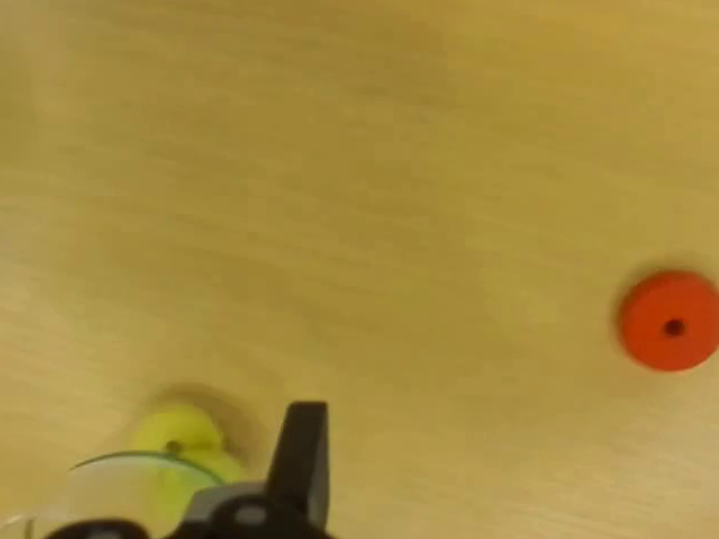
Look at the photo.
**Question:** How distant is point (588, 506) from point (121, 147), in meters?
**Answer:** Roughly 0.234 meters in a straight line.

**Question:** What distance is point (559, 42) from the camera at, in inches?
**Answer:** Roughly 10.9 inches.

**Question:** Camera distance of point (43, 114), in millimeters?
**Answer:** Roughly 315 millimeters.

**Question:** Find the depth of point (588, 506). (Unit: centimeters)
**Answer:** Maybe 33.8 centimeters.

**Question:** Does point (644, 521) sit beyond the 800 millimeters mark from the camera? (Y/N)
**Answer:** N

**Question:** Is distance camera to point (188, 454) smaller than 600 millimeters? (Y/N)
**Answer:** Y

